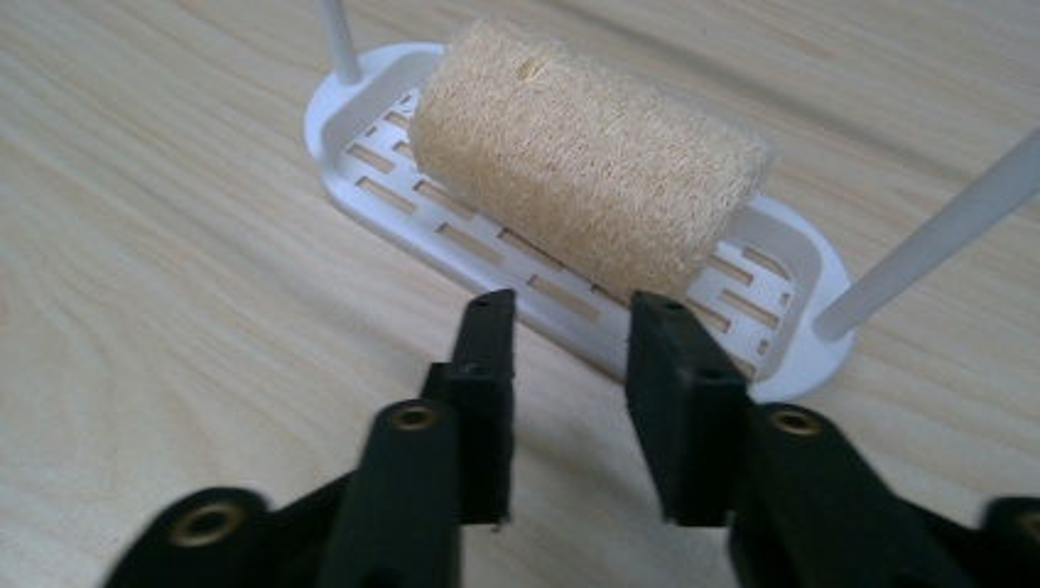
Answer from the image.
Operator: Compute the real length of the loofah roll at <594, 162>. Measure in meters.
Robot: Judging from the image, the loofah roll at <594, 162> is about 0.077 m long.
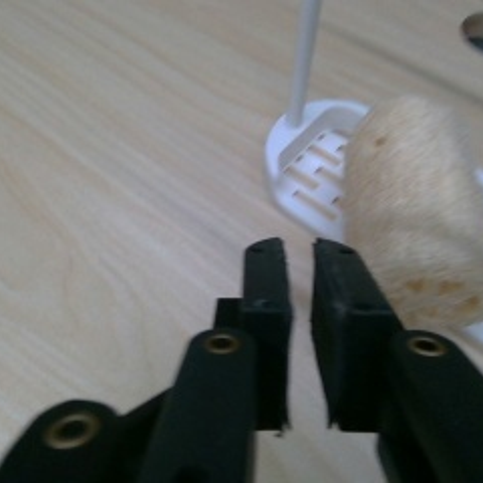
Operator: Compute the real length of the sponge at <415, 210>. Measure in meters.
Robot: Judging from the image, the sponge at <415, 210> is about 0.086 m long.
